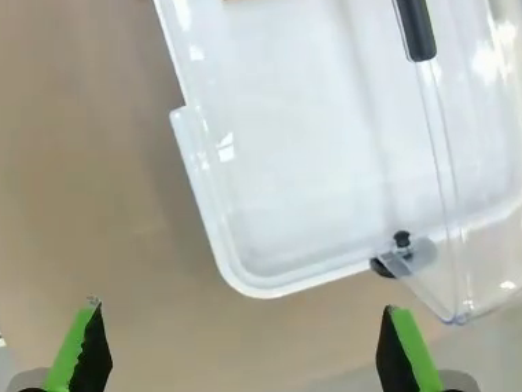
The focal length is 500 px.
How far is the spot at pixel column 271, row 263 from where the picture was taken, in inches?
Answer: Estimated at 17 inches.
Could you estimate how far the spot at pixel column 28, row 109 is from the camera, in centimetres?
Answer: 39 centimetres.
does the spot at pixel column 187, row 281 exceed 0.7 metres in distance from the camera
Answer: nope
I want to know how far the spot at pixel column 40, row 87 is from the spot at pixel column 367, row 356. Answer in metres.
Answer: About 0.42 metres apart.
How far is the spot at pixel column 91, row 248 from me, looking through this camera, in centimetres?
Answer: Maybe 43 centimetres.
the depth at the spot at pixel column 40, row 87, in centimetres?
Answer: It's about 39 centimetres away.
